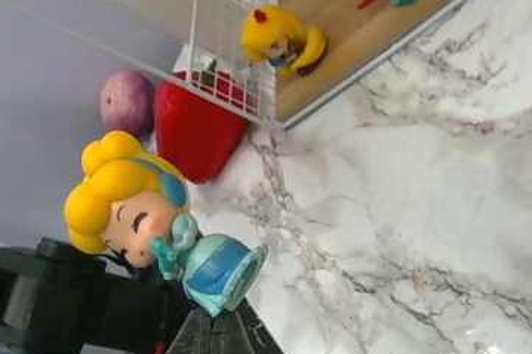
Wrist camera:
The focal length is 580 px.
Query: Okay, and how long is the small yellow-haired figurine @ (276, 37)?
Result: About 56mm
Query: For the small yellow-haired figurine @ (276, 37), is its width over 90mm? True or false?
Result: False
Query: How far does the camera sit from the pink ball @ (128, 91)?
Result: About 642mm
